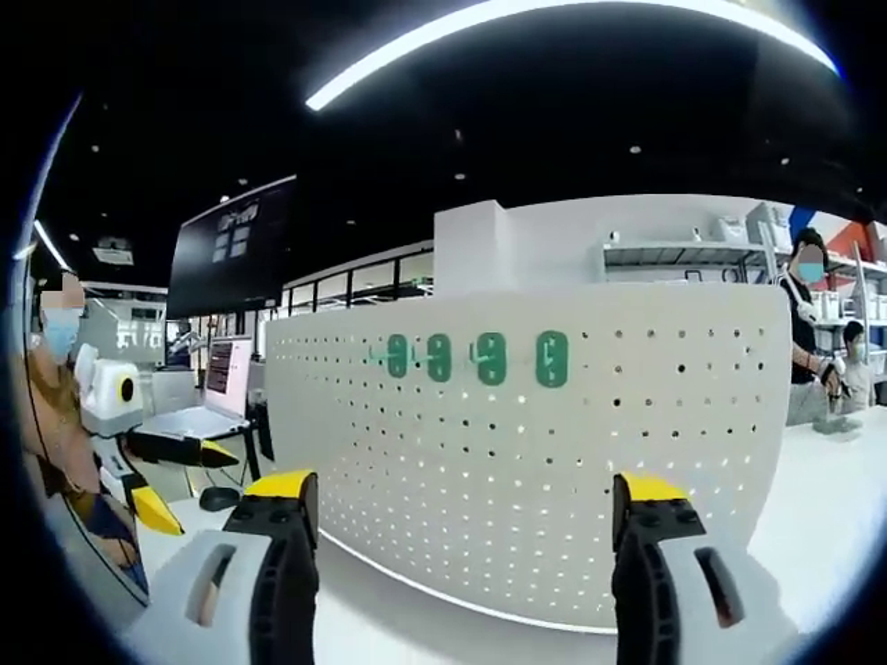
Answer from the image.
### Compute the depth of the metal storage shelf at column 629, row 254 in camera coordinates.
195.8 cm

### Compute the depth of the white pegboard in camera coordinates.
25.6 cm

